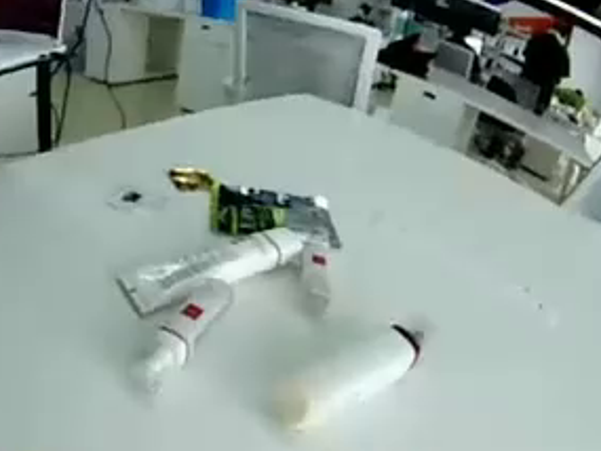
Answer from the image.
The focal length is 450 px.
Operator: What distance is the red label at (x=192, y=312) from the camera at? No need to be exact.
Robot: Around 33 cm.
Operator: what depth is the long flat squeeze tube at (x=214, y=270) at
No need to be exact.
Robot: Around 40 cm.
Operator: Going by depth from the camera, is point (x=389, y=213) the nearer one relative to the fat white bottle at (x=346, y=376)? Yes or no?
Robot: No.
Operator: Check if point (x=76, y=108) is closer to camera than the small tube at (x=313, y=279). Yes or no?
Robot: No.
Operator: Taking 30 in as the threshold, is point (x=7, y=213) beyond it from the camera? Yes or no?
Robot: No.
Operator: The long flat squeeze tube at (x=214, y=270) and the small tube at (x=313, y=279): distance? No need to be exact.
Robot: Around 9 cm.
